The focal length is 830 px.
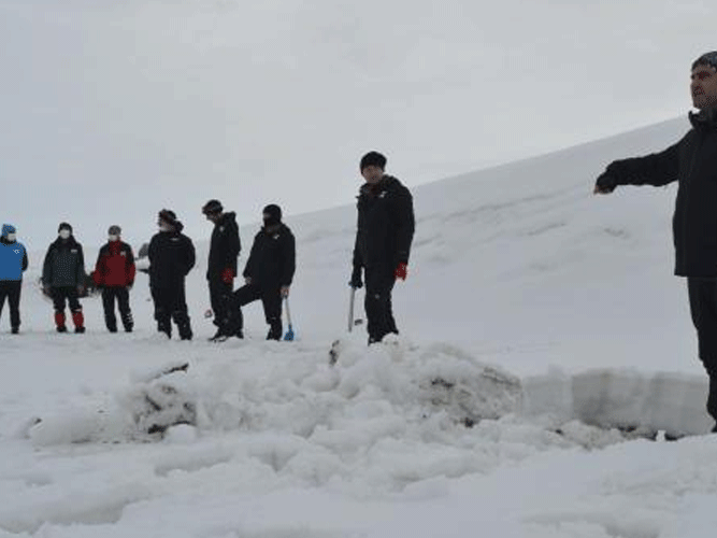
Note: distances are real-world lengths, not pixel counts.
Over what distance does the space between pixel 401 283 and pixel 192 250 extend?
472cm

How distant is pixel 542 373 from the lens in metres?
4.91

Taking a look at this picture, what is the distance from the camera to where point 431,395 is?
4270mm

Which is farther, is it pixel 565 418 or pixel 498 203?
pixel 498 203

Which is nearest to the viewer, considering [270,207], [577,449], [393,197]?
[577,449]

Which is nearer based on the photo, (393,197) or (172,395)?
(172,395)

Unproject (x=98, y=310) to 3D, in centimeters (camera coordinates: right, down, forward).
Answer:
(-636, 101, 2032)

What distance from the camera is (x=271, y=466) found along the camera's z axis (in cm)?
325

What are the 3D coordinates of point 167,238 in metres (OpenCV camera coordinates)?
(-2.58, -0.41, 11.20)

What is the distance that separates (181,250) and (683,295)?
20.9ft

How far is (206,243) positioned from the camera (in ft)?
99.8

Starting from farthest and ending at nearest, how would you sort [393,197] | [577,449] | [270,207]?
[270,207] > [393,197] > [577,449]

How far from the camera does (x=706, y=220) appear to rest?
393cm

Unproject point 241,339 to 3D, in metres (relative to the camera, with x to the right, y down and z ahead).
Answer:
(-1.40, 0.84, 9.92)

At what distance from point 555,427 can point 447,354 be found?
0.71 m

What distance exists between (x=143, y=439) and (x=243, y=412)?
48cm

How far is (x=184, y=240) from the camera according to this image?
1128 cm

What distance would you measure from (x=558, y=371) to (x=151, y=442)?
7.78ft

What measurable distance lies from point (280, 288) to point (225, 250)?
3.09 ft

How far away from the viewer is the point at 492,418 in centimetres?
425

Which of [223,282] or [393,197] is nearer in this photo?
[393,197]

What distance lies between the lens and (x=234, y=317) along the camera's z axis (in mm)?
10181

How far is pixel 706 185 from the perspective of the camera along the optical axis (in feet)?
12.9
